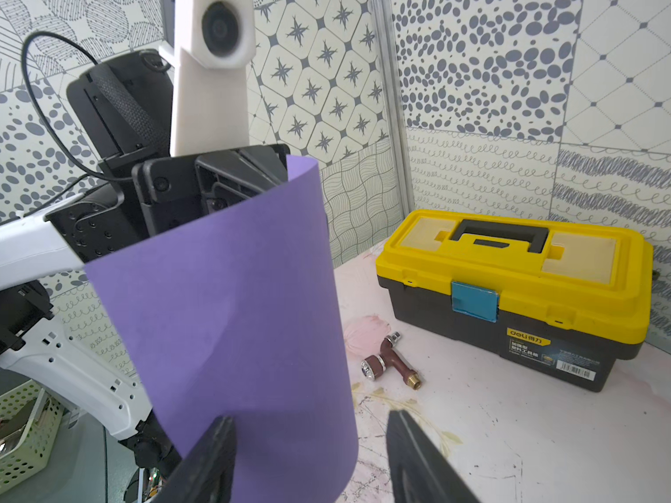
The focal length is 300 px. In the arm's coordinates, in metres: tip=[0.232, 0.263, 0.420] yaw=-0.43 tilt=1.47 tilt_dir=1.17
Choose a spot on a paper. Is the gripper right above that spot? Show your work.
Paper: at (237, 312)
Where the gripper would land: (327, 468)
Error right in the picture ~ -0.011 m
Error up in the picture ~ 0.012 m
Picture right, in the arm's axes = (cos(yaw), sin(yaw)) = (cos(-0.43), sin(-0.43)) = (0.909, -0.417)
Picture up, in the arm's axes = (-sin(yaw), cos(yaw)) = (0.417, 0.909)
Move = error right * picture right + error up * picture up = -0.011 * (0.909, -0.417) + 0.012 * (0.417, 0.909) = (-0.005, 0.015) m
New position = tip + move = (0.232, 0.263) + (-0.005, 0.015) = (0.227, 0.278) m
Length of the move = sqrt((-0.005)**2 + 0.015**2) = 0.016 m
Lined up (within 0.02 m)? 0.016 < 0.02, so yes
